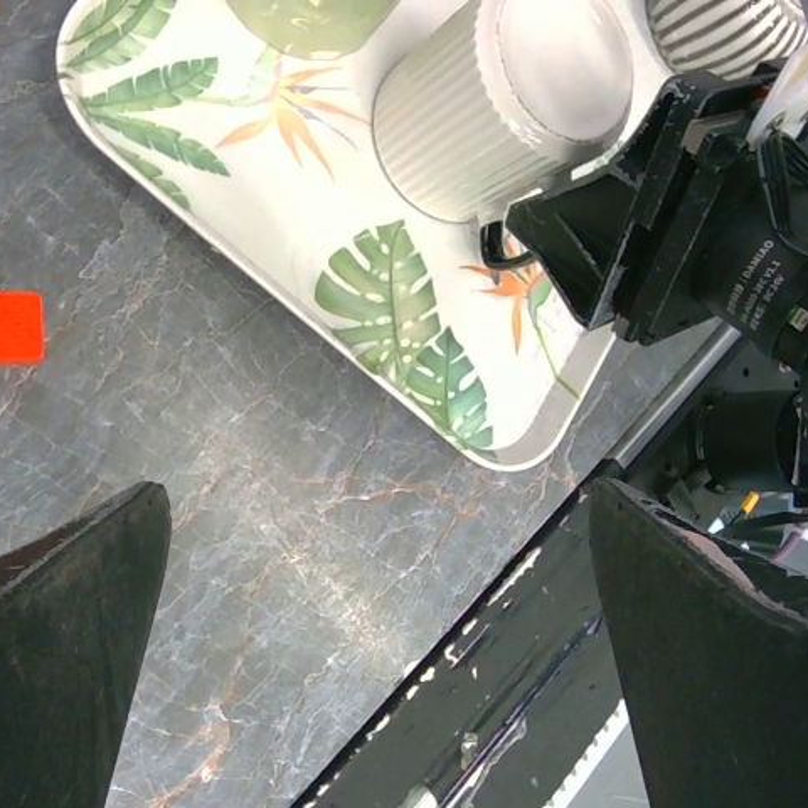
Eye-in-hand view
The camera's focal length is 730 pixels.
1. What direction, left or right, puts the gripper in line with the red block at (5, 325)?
Left.
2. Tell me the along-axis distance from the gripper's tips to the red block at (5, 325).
About 0.114m.
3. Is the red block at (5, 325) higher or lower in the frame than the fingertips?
Higher.
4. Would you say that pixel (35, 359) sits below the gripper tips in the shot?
No.
